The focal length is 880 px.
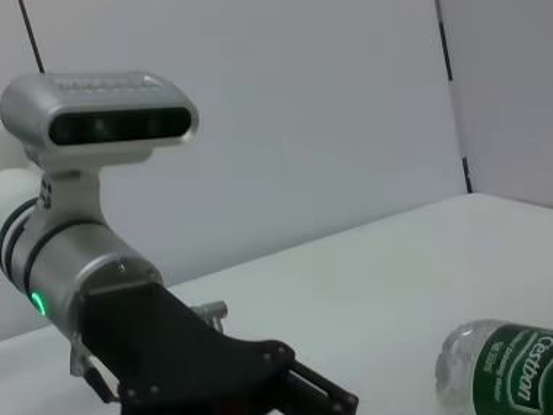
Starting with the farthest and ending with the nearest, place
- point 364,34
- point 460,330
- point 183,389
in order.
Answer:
point 364,34, point 460,330, point 183,389

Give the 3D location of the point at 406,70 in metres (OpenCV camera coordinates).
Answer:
(0.134, -0.141, 0.938)

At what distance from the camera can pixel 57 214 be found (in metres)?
0.470

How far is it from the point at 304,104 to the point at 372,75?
0.079 meters

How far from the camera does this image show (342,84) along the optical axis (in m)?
0.920

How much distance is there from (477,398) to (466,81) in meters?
0.525

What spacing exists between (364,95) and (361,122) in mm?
27

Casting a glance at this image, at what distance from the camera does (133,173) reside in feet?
2.871

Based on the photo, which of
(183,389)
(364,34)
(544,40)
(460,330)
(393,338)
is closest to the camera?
(183,389)

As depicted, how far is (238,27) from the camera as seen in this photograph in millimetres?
875

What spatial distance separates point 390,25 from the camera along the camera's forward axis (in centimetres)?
92.3

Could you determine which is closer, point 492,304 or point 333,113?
point 492,304

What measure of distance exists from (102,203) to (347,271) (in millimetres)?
253

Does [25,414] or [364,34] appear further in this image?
[364,34]

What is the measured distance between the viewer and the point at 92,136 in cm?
42.3

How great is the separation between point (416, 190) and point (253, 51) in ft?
0.774

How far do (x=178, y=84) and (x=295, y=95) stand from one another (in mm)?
122

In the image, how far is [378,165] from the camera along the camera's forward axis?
94.9 cm

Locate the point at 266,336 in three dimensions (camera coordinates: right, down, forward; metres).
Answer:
(-0.008, 0.103, 0.700)

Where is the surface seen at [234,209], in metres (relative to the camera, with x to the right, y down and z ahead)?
(-0.044, 0.002, 0.912)

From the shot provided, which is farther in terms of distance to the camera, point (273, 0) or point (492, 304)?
point (273, 0)

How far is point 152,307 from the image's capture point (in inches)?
16.69

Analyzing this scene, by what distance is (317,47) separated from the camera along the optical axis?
90.4cm
